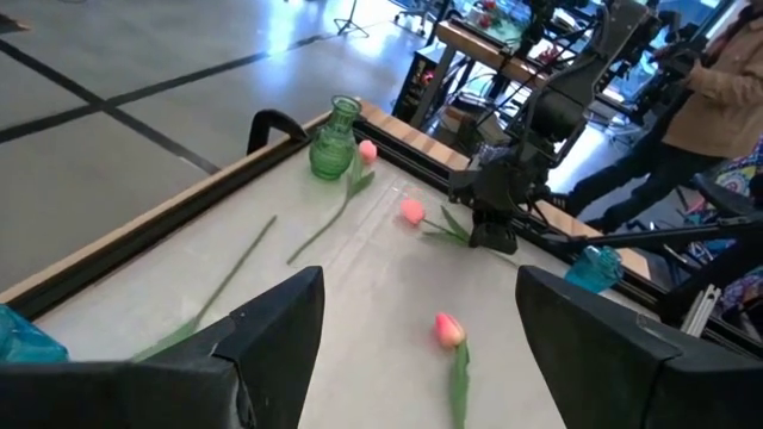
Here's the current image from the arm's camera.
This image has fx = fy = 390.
Operator: For avoiding the long leaf at (459, 371), which lateral direction is correct for the gripper? Return JSON.
Robot: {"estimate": "left"}
Operator: Which side of the jaws is the pink tulip at (448, 331) on in the picture, left or right? Return JSON.
Robot: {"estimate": "right"}
